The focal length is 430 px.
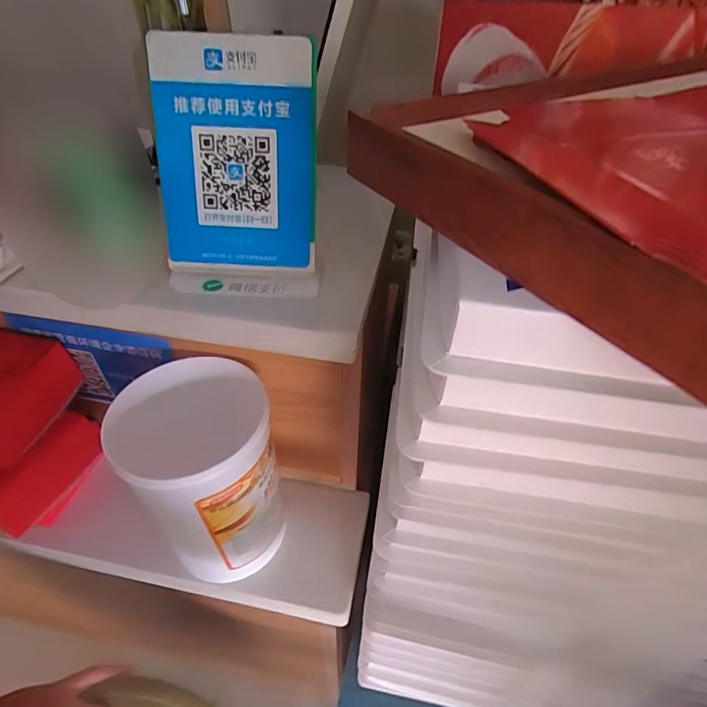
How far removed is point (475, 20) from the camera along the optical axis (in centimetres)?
34.3

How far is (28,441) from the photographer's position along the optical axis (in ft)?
1.349

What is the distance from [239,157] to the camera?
0.302 meters

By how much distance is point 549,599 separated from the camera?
0.296m

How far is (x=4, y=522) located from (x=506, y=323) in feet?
1.544

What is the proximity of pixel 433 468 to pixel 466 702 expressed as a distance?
0.391 metres

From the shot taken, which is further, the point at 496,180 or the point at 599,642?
the point at 599,642

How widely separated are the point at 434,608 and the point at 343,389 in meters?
0.194

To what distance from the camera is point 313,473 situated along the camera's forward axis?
52.8 centimetres

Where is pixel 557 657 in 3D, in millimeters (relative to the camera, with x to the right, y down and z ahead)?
(166, 247, 346)

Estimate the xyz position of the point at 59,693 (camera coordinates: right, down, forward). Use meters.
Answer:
(-0.264, 0.306, 0.384)

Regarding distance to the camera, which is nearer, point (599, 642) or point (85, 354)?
point (599, 642)

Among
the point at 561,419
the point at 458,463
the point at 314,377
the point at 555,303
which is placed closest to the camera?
the point at 555,303

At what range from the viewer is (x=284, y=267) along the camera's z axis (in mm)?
328

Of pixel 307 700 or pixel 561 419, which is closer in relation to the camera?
pixel 561 419

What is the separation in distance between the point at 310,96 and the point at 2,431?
0.410m

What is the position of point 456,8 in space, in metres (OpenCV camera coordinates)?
(0.080, -0.269, 0.333)

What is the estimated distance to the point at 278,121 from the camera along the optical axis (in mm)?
292

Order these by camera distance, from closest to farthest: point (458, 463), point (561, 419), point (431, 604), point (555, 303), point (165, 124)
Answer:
point (555, 303), point (561, 419), point (458, 463), point (165, 124), point (431, 604)

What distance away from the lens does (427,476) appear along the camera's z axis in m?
0.209

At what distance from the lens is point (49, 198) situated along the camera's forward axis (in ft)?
1.958

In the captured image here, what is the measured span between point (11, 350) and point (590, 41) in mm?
594

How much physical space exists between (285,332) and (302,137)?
0.137 metres
